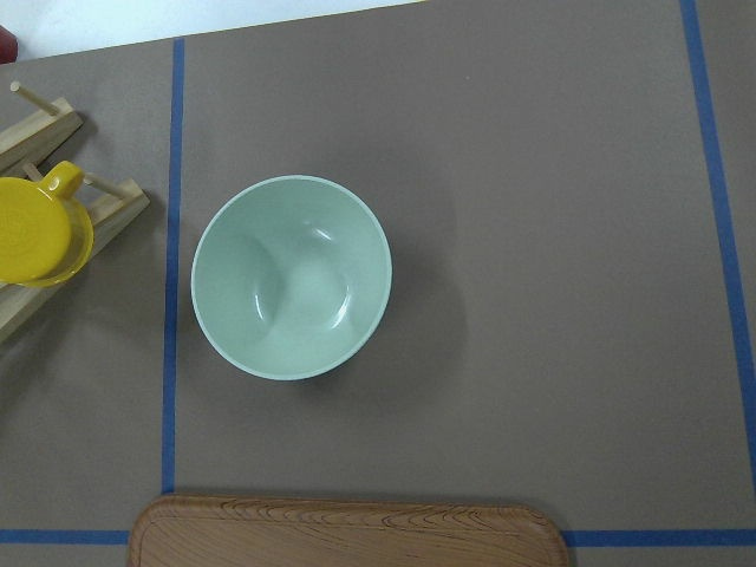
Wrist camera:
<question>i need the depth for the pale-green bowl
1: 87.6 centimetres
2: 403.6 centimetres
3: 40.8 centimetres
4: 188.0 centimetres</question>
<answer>3</answer>
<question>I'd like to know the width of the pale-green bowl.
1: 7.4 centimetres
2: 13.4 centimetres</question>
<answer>2</answer>
